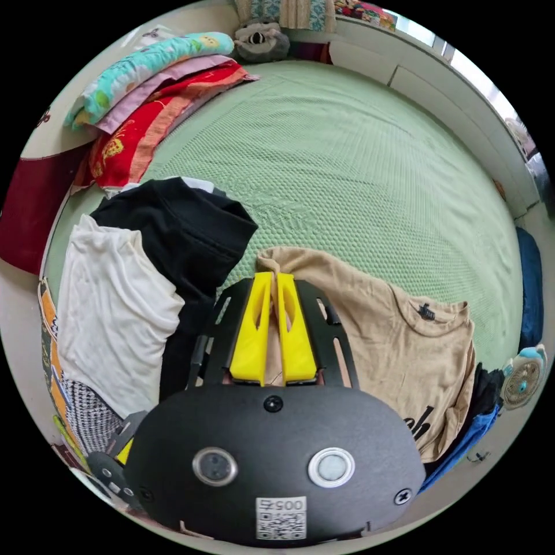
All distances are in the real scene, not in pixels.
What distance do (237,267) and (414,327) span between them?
28.4 cm

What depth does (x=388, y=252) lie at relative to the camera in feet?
0.708

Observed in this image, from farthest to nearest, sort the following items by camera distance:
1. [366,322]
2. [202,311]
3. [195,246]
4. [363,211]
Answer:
[363,211]
[366,322]
[202,311]
[195,246]

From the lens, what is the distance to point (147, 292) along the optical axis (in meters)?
0.131

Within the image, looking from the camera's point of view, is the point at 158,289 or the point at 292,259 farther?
the point at 292,259

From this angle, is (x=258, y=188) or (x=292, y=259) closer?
(x=292, y=259)

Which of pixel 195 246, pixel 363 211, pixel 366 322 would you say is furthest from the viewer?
pixel 363 211

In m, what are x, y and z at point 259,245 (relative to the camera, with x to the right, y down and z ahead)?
(-0.028, -0.048, 0.218)

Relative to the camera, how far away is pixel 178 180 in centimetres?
13.6

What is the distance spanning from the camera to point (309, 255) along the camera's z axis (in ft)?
0.643

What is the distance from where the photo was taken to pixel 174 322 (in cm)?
14.1

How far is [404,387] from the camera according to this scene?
0.623 ft

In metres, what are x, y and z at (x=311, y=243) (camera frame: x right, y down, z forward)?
(0.045, -0.053, 0.218)

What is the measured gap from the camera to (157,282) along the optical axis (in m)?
0.135

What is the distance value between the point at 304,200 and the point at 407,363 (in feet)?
1.025

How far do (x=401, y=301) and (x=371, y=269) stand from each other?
2.54 inches

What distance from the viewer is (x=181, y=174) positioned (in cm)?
25.1

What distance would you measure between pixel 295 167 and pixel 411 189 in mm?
247

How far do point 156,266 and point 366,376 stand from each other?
11.93 inches

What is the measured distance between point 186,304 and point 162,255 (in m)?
0.054

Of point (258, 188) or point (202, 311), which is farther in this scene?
point (258, 188)

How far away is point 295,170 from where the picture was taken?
23.9 centimetres

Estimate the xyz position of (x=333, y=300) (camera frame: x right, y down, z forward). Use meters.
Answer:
(0.069, 0.025, 0.198)
